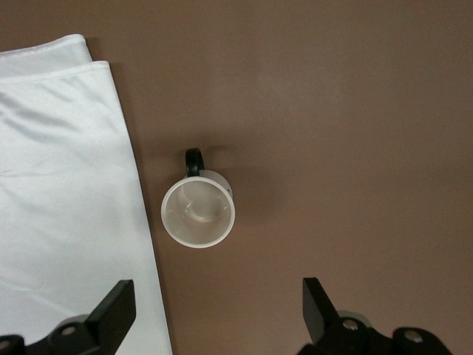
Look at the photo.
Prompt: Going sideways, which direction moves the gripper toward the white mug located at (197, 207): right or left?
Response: left

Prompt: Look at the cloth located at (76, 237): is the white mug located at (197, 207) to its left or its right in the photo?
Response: right

